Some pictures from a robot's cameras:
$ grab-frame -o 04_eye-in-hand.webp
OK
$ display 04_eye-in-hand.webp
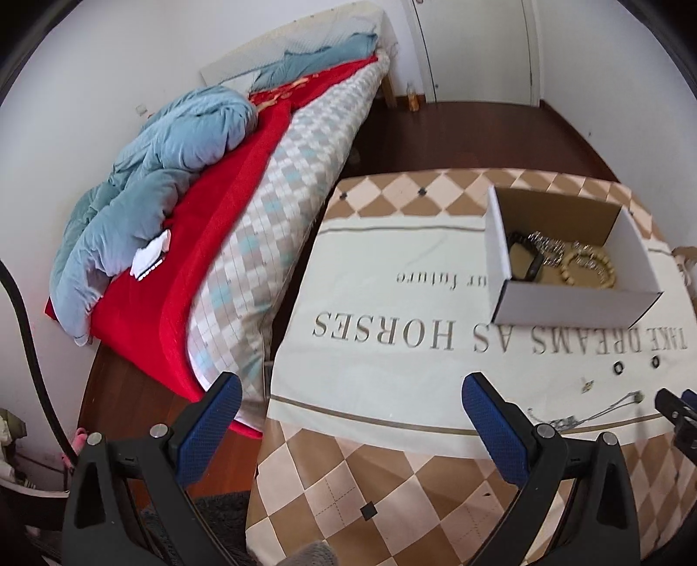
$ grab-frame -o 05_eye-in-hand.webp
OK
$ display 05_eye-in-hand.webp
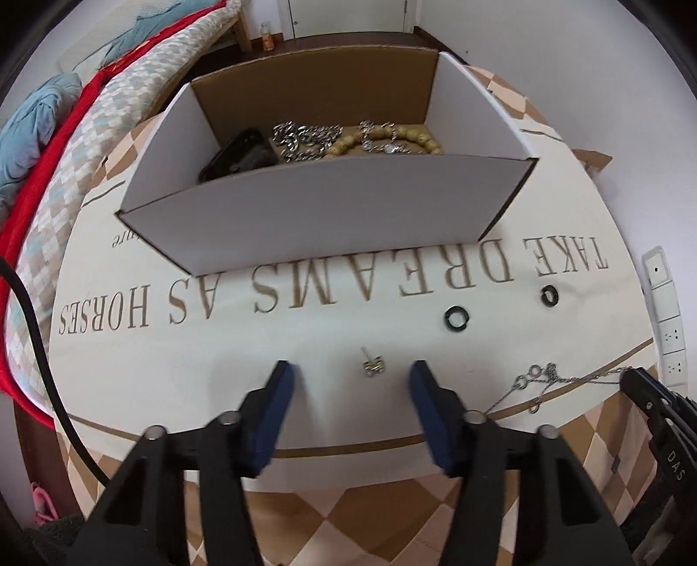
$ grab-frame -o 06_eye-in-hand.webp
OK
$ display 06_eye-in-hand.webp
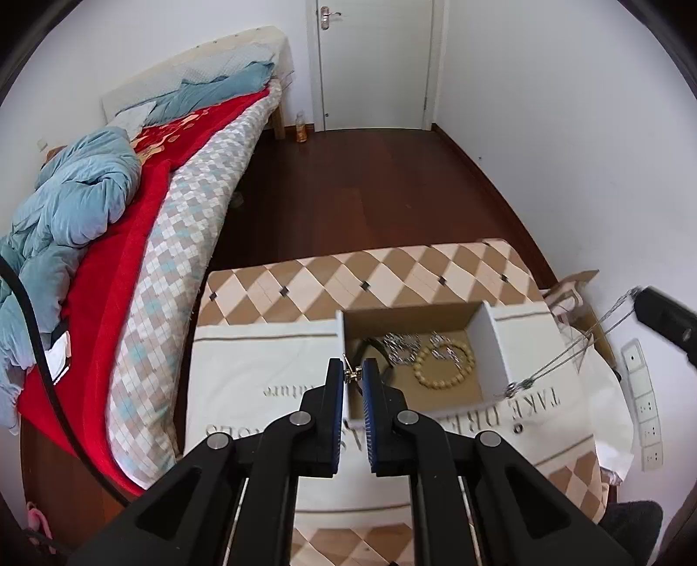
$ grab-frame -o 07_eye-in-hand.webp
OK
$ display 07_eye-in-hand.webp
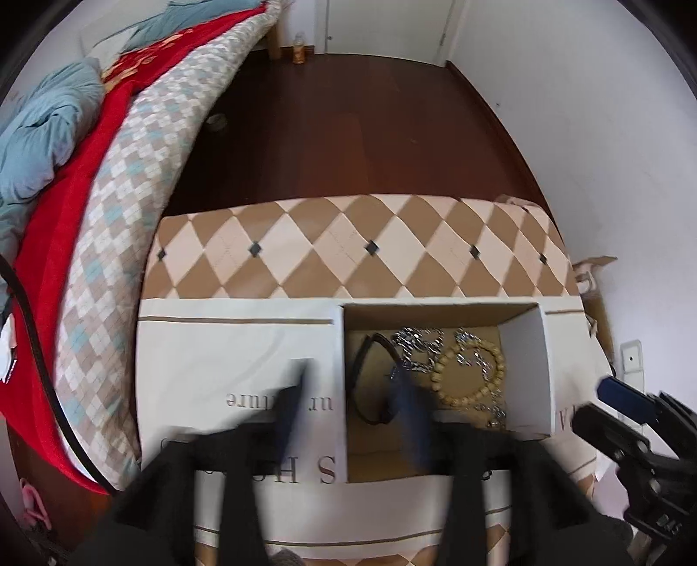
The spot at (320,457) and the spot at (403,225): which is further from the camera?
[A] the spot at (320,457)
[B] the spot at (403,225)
[B]
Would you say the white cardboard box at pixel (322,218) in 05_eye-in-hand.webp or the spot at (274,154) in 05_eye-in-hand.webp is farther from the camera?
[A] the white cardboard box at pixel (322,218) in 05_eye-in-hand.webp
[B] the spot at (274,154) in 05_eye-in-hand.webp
[B]
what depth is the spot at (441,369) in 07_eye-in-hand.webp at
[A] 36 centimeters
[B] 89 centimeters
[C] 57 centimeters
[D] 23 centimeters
[D]
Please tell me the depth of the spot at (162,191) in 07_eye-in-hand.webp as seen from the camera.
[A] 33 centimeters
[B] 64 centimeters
[A]
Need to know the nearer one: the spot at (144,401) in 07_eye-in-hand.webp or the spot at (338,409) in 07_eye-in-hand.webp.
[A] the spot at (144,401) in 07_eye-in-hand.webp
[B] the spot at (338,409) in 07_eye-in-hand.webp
[B]
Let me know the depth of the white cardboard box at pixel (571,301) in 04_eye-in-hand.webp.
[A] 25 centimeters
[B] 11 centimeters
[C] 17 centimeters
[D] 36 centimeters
[C]
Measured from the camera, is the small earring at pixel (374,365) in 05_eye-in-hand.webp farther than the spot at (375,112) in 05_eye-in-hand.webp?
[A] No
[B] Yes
[A]
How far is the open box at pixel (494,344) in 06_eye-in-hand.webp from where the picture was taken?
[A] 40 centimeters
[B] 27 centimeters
[B]
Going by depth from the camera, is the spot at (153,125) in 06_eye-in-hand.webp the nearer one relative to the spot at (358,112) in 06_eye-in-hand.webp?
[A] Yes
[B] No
[A]
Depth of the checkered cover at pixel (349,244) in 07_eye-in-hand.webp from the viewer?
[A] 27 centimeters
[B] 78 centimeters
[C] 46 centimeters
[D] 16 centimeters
[A]
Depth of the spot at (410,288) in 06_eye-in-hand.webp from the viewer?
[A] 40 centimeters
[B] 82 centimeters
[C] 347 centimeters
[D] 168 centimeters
[A]
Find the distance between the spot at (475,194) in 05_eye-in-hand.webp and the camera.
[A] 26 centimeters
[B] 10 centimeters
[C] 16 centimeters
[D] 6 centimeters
[B]
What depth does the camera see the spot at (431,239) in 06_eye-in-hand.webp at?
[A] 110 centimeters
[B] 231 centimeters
[A]
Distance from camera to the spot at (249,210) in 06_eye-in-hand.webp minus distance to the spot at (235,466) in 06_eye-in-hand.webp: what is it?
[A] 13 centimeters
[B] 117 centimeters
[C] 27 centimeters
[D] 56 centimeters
[B]
